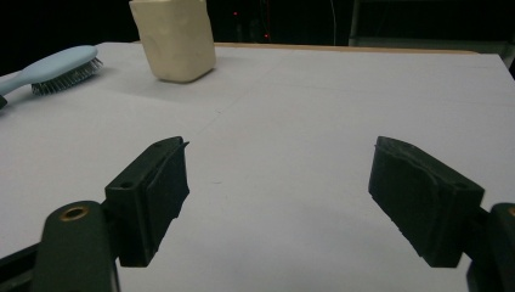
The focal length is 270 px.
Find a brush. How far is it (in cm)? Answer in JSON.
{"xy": [52, 74], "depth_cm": 38.1}
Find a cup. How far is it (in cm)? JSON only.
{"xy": [173, 21], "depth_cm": 32.3}
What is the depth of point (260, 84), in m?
0.348
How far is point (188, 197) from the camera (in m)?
0.190
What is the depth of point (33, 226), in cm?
18.2
